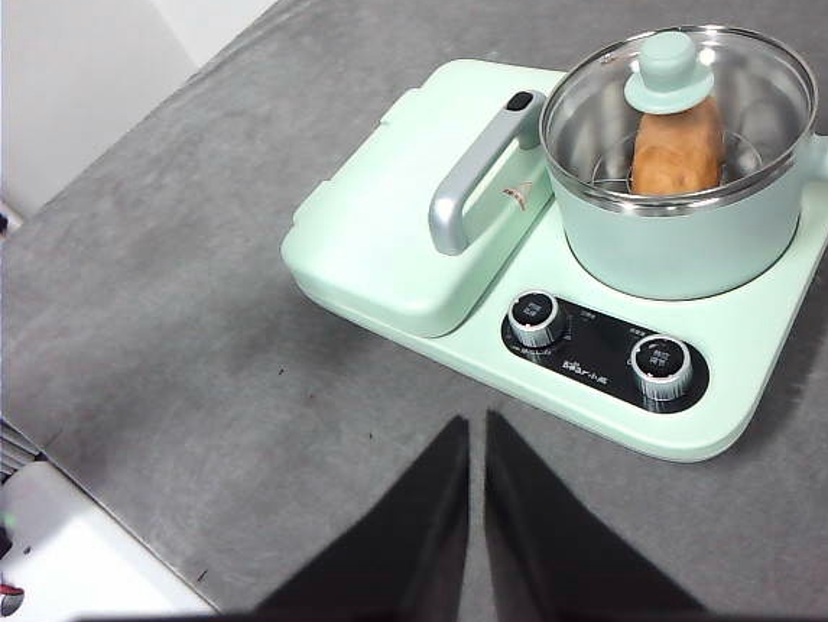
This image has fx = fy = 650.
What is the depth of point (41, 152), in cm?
135.6
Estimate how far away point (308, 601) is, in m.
0.068
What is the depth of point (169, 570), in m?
0.457
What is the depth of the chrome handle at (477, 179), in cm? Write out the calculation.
True size ~ 13.3 cm
Opposite edges: (433, 244), (539, 92)
Size in the image = sqrt((539 - 433)**2 + (244 - 92)**2) = 185 px
Distance from the camera = focal length * true size / size in the image = 650 * 13.3 / 185 = 46.7 cm
